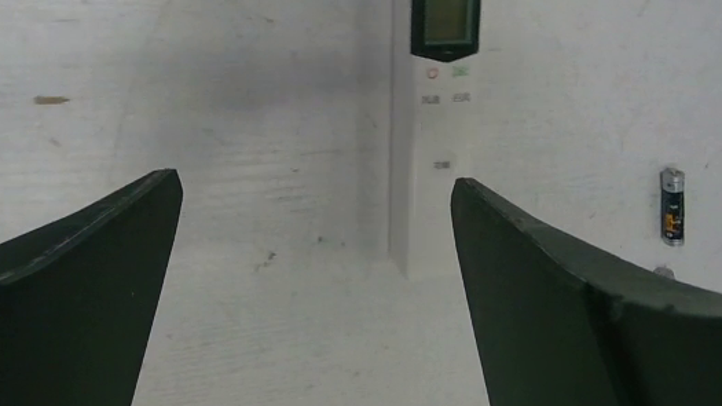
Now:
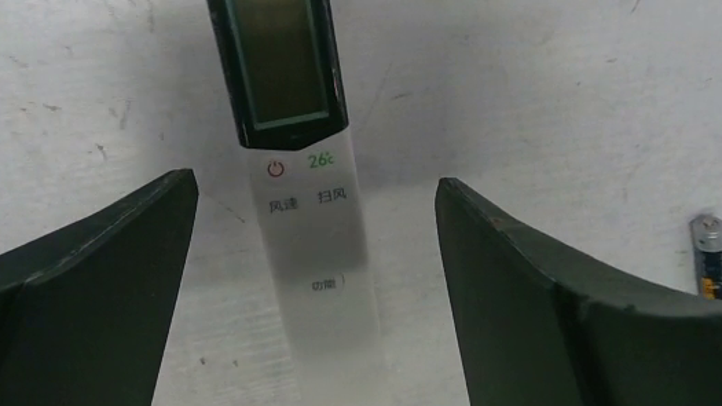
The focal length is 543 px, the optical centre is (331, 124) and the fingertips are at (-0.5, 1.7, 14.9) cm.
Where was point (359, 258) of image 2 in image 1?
[468, 148]
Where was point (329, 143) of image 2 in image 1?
[466, 61]
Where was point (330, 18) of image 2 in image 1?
out of view
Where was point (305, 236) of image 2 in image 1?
[439, 125]
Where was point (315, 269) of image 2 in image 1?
[439, 151]
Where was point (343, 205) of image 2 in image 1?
[466, 106]
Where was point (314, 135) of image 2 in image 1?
[459, 53]
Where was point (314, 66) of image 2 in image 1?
[466, 9]
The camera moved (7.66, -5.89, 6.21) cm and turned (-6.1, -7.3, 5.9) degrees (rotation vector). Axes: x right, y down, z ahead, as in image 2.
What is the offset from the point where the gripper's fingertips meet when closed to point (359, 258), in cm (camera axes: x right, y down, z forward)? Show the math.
Match in image 1: (468, 148)
Lens distortion: small
With the camera's turn undone = (468, 148) rotated by (6.1, 7.3, -5.9) degrees = (544, 71)
Shift in y = 71 − 258 = -187 px
Pixels from centre = 71 − 124 = -53 px
Depth = (focal length × move down − pixels from centre × move ahead) ÷ shift = (543 × (-5.89) − (-53) × 6.21) ÷ (-187) = (-3198.27 − (-329.13)) ÷ (-187) = -2869.14 ÷ (-187) = 15.3 cm
Right of the camera = (x − centre x) × depth ÷ focal length = (359 − 331) × 15.3 ÷ 543 = 0.8 cm
Down from the camera = (y − centre y) × depth ÷ focal length = (258 − 124) × 15.3 ÷ 543 = 3.8 cm
From the fingertips = (right, down, depth) − fingertips = (0.8, 3.8, 15.3) − (-0.5, 1.7, 14.9) = (1.3, 2.1, 0.4) cm
Would closing now pinch that exact spot? maybe
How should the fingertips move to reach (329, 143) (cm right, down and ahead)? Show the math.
Match in image 1: (466, 61)
Lens distortion: small
With the camera's turn undone = (466, 61) rotated by (6.1, 7.3, -5.9) degrees = (535, -21)
Shift in x = 535 − 329 = 206 px
Pixels from centre = 535 − 331 = 204 px
Depth = (focal length × move right − pixels from centre × move ahead) ÷ shift = (543 × 7.66 − 204 × 6.21) ÷ 206 = (4159.38 − 1266.84) ÷ 206 = 2892.54 ÷ 206 = 14.0 cm
Right of the camera = (x − centre x) × depth ÷ focal length = (329 − 331) × 14.0 ÷ 543 = -0.1 cm
Down from the camera = (y − centre y) × depth ÷ focal length = (143 − 124) × 14.0 ÷ 543 = 0.5 cm
From the fingertips = (right, down, depth) − fingertips = (-0.1, 0.5, 14.0) − (-0.5, 1.7, 14.9) = (0.4, -1.2, -0.9) cm
Would closing now pinch that exact spot? maybe
